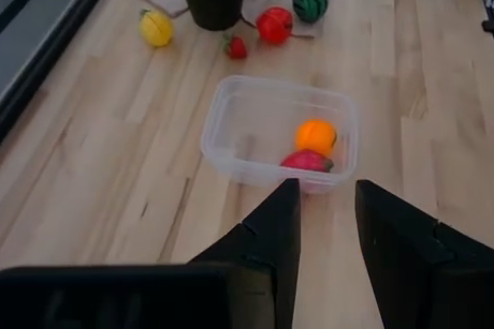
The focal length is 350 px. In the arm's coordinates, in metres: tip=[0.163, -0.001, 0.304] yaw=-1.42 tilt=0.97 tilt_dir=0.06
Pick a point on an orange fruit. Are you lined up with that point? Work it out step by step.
Orange fruit: pixel (317, 136)
Going straight down, the gripper lands: below the picture
Gap right in the picture ≈ 0.048 m
Gap up in the picture ≈ 0.211 m
Picture right, in the arm's axes = (cos(yaw), sin(yaw)) = (cos(-1.42), sin(-1.42)) = (0.150, -0.989)
Picture up, in the arm's axes = (-sin(yaw), cos(yaw)) = (0.989, 0.150)
Move = gap right × picture right + gap up × picture up = 0.048 × (0.150, -0.989) + 0.211 × (0.989, 0.150) = (0.216, -0.016) m
Goal = tip + move = (0.163, -0.001) + (0.216, -0.016) = (0.379, -0.017) m
Distance to move = √(0.216² + (-0.016)²) = 0.217 m
Lined up (within 0.02 m)? 0.217 ≥ 0.02, so no
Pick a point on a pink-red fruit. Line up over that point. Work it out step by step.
Pink-red fruit: pixel (306, 162)
Going straight down, the gripper lands: below the picture
Gap right in the picture ≈ 0.033 m
Gap up in the picture ≈ 0.171 m
Picture right, in the arm's axes = (cos(yaw), sin(yaw)) = (cos(-1.42), sin(-1.42)) = (0.150, -0.989)
Picture up, in the arm's axes = (-sin(yaw), cos(yaw)) = (0.989, 0.150)
Move = gap right × picture right + gap up × picture up = 0.033 × (0.150, -0.989) + 0.171 × (0.989, 0.150) = (0.174, -0.007) m
Goal = tip + move = (0.163, -0.001) + (0.174, -0.007) = (0.337, -0.008) m
Distance to move = √(0.174² + (-0.007)²) = 0.174 m
Lined up already (within 0.02 m)? 0.174 ≥ 0.02, so no
